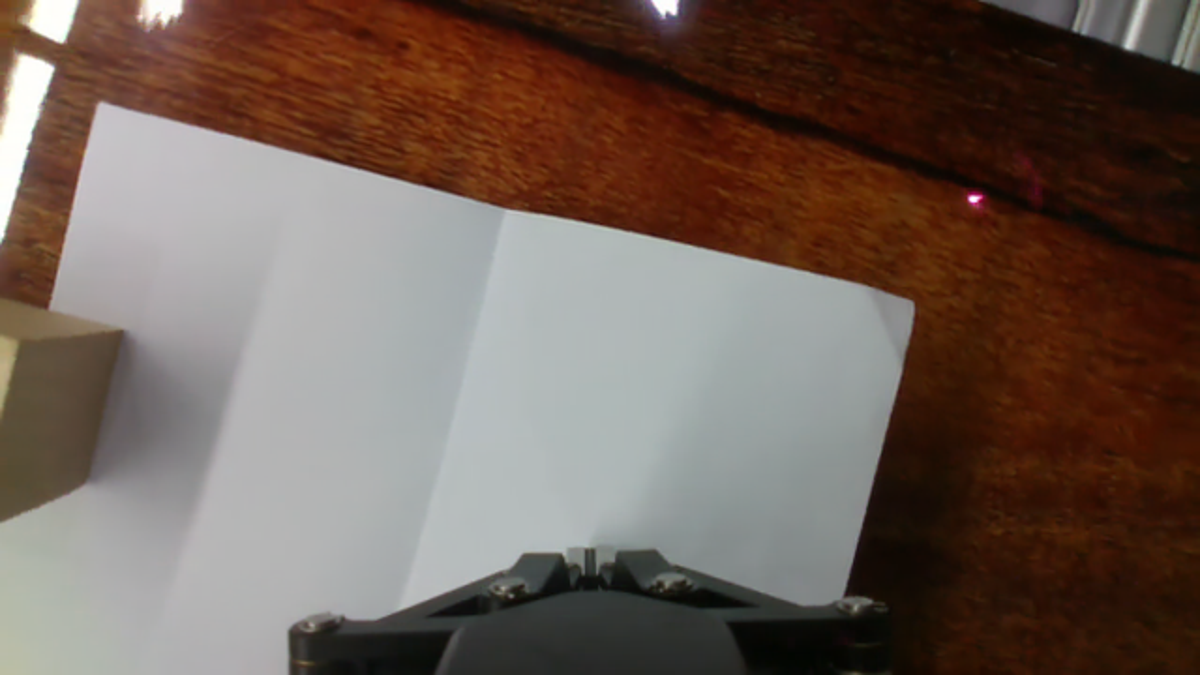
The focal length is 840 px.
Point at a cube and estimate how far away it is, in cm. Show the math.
Location: (45, 407)
Edges: (61, 314), (61, 495)
Apparent span = 495 - 314 = 181 px
True span: about 6.2 cm
Depth = focal length * true span / apparent span = 840 * 6.2 / 181 = 28.8 cm
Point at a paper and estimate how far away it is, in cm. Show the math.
Location: (561, 432)
Edges: (110, 401), (845, 576)
Apparent span = sqrt((845 - 110)^2 + (576 - 401)^2) = 756 px
True span: about 27.4 cm
Depth = focal length * true span / apparent span = 840 * 27.4 / 756 = 30.4 cm
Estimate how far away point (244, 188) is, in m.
0.304
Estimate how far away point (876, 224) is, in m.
0.308
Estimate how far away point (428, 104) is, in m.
0.305
